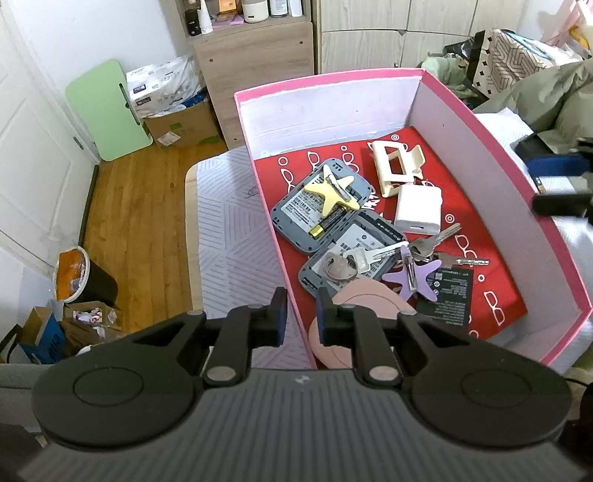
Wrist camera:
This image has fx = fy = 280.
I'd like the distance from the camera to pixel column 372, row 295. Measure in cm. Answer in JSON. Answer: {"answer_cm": 17.9}
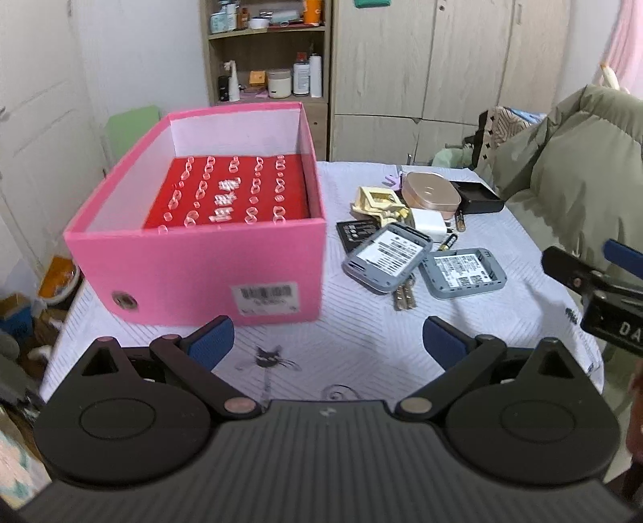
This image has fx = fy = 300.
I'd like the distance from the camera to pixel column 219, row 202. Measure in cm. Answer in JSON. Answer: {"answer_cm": 33.1}
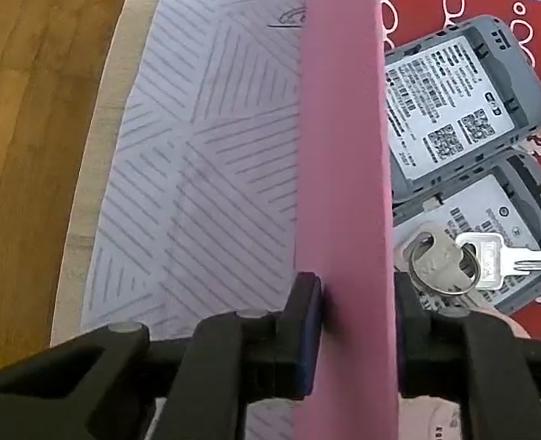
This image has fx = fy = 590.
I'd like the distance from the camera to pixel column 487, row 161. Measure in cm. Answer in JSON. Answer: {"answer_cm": 21.3}
